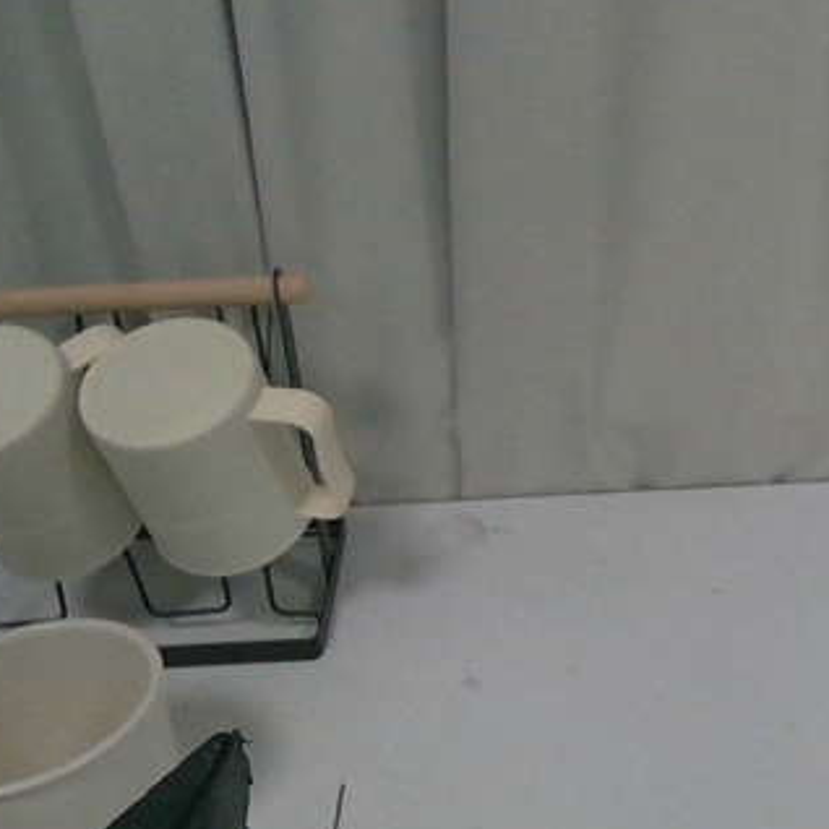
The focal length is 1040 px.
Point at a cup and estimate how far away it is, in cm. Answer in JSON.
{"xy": [189, 426], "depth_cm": 41.9}
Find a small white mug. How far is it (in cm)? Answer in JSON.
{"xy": [37, 733], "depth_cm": 41.9}
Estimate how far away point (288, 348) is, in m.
0.51
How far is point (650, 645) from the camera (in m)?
0.53
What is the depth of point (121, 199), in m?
0.52
